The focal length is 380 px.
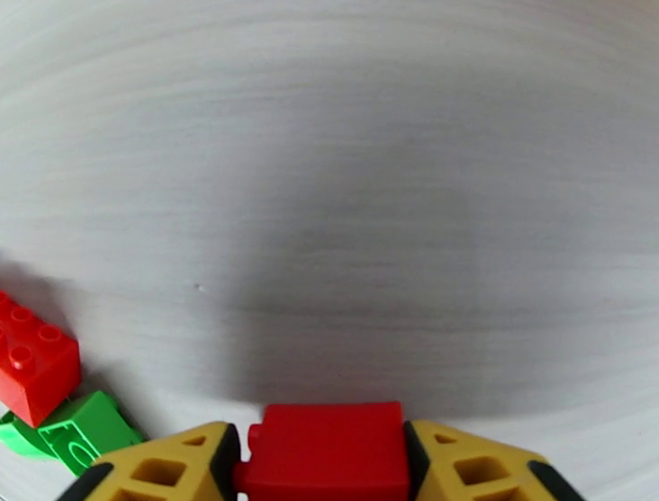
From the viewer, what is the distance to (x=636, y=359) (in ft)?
0.287

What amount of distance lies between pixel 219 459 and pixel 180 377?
36 mm

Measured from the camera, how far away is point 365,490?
0.068m

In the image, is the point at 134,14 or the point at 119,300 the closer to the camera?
the point at 134,14

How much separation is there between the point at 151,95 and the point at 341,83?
46 millimetres

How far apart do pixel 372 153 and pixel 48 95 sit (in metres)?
0.097

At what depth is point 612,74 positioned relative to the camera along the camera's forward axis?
6.7cm

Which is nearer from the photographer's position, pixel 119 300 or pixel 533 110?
pixel 533 110

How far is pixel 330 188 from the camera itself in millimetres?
83

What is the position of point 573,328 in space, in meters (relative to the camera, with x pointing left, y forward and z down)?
(-0.067, 0.087, 0.022)

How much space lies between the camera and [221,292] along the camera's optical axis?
0.092m

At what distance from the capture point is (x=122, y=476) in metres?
0.056

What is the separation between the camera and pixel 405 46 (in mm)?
72

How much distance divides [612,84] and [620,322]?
0.068 metres

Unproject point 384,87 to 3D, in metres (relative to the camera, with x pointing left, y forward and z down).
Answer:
(-0.012, 0.075, -0.035)

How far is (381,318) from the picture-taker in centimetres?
9.0

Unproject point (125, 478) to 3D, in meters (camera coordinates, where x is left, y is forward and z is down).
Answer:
(0.040, 0.056, 0.045)

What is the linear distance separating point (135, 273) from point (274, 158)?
0.163 ft

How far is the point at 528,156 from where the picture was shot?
0.249ft

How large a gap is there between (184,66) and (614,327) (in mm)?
137
